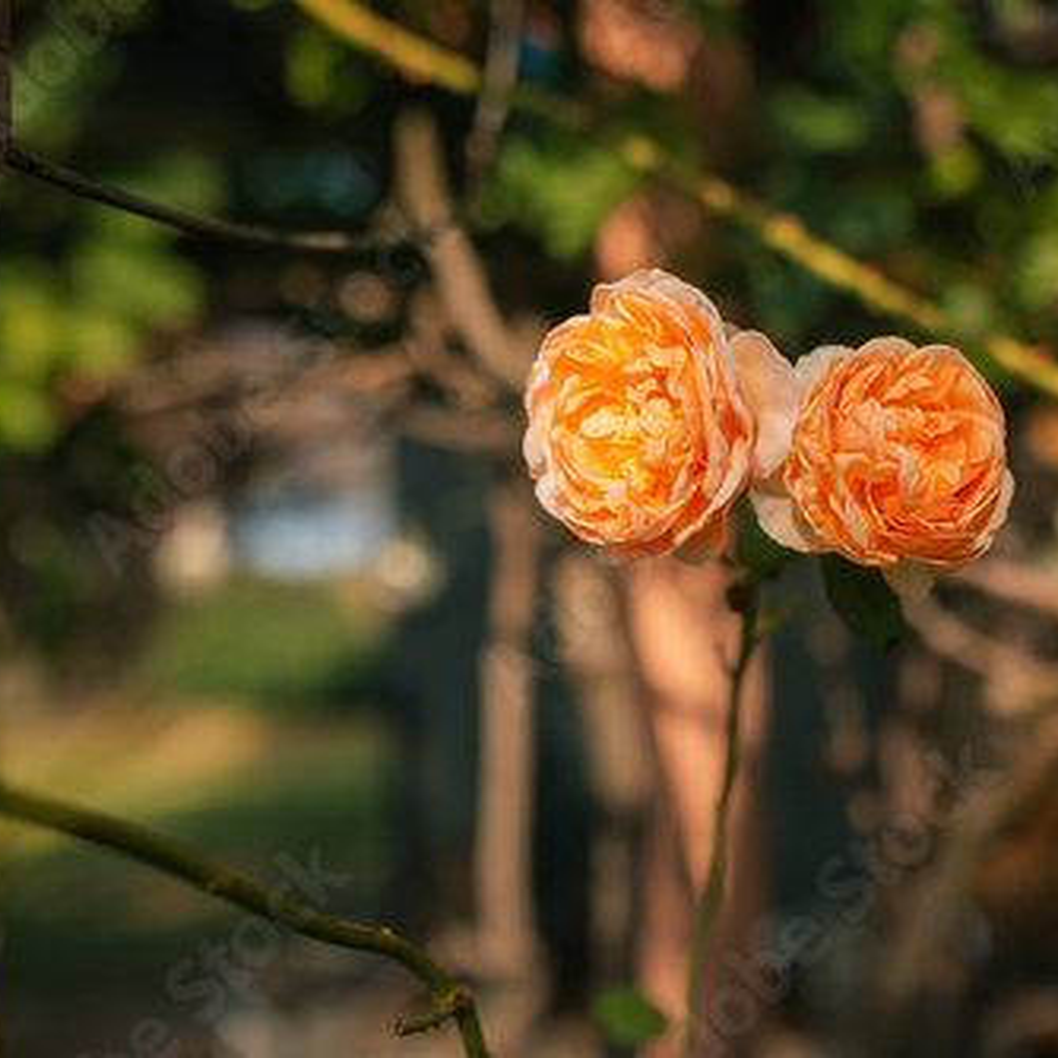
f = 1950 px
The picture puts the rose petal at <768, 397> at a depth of 55 centimeters.
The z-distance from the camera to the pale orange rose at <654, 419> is 53 centimeters.
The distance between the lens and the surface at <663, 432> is 53 centimeters.
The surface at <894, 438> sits 54 centimeters from the camera.
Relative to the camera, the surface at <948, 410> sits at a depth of 55 centimeters.
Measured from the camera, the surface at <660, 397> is 54 centimeters away.
